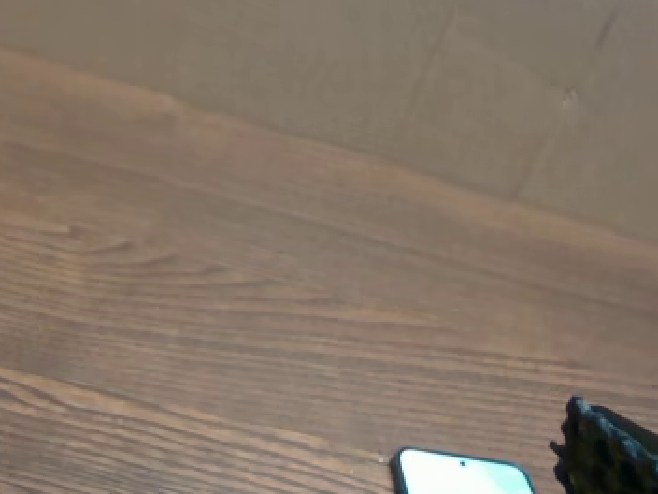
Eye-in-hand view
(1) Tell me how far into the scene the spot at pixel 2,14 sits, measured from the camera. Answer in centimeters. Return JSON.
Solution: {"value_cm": 54.4}
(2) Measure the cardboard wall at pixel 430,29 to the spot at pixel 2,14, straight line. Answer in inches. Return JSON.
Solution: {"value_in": 16.1}
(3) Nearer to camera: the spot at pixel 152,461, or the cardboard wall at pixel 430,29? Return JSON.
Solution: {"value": "spot at pixel 152,461"}
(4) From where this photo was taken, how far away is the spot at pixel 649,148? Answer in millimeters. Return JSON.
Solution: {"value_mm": 654}
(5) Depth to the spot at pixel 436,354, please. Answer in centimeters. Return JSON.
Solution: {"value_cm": 40.7}
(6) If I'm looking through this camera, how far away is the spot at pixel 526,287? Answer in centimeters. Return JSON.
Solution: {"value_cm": 52.1}
